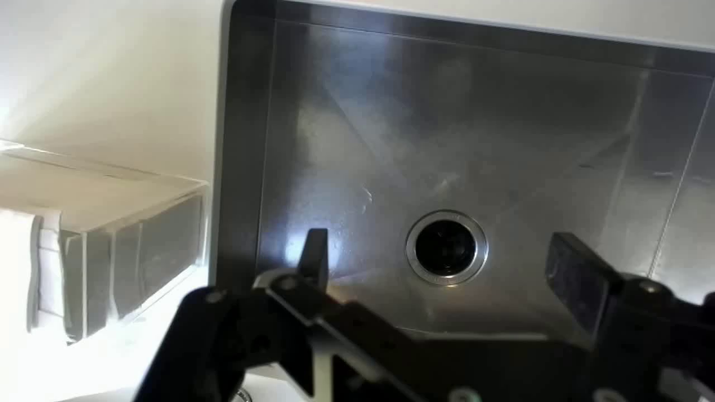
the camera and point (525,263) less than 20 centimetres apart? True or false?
false
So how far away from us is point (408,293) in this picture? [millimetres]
281 millimetres
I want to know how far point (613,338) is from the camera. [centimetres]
8.8 centimetres
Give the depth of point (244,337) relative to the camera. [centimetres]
11.1 centimetres
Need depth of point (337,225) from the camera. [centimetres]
27.4 centimetres
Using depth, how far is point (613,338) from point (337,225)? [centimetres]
19.9 centimetres
